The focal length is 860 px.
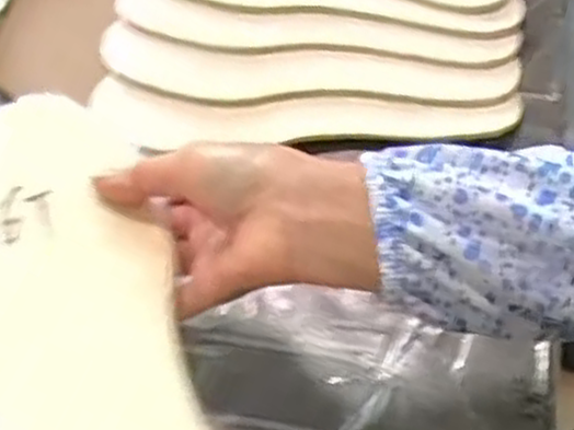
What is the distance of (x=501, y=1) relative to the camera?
0.58 m

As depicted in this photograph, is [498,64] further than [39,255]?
Yes

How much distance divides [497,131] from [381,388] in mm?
182

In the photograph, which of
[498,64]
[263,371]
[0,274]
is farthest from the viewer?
[498,64]

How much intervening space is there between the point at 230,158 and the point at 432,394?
0.20 metres

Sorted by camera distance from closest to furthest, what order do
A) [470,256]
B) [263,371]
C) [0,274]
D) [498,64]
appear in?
[470,256], [0,274], [263,371], [498,64]

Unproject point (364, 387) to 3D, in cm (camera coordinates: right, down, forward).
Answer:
(4.4, 9.6, 48.6)

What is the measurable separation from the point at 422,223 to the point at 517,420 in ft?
0.59

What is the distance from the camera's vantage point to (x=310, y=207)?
0.36m

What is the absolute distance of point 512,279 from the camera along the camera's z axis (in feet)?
1.11

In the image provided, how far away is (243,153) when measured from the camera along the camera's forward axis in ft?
1.23

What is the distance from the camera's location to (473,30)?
22.84 inches

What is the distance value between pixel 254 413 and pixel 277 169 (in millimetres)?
178

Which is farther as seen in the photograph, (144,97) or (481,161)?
(144,97)

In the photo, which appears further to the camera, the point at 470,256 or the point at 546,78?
the point at 546,78

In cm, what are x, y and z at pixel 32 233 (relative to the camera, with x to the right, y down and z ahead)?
(-11.2, 0.8, 39.9)

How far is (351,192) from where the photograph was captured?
14.07 inches

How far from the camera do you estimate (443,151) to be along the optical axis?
1.197 feet

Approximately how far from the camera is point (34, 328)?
1.237 ft

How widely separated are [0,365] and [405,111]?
29.6 centimetres

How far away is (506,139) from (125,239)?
0.27 m

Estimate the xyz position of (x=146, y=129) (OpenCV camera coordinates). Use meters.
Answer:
(-0.091, -0.057, 0.573)

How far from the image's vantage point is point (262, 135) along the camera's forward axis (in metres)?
0.57
